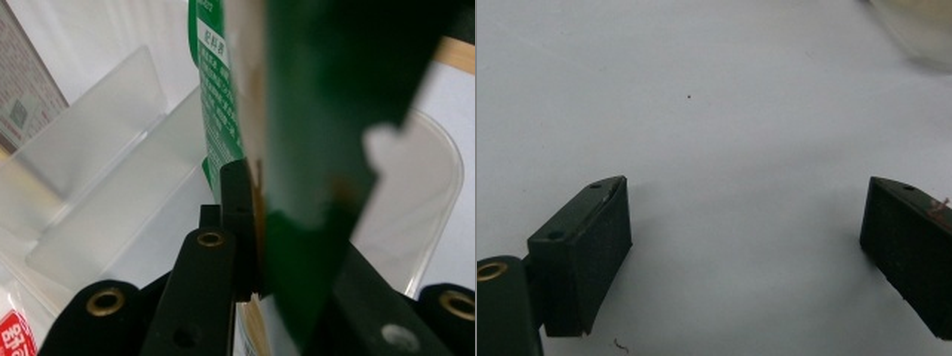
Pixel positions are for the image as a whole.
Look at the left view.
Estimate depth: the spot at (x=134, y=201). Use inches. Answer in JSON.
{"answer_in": 6.7}

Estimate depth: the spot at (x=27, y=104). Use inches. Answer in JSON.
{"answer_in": 6.3}

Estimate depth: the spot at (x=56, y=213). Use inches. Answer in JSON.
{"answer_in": 7.8}

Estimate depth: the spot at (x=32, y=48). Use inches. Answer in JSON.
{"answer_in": 6.3}

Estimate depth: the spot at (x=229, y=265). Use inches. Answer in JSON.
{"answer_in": 2.6}

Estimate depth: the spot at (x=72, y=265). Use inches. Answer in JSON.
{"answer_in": 6.1}

